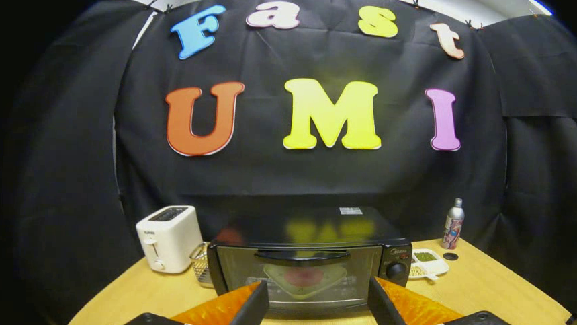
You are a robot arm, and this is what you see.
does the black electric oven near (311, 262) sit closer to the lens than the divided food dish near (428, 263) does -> Yes.
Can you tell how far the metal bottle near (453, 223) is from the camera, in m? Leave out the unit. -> 0.458
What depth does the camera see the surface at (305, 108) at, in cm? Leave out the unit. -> 64.2
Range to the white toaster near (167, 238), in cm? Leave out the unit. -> 42.2
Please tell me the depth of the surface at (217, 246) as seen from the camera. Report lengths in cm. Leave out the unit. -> 27.6
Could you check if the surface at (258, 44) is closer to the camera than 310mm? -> No.
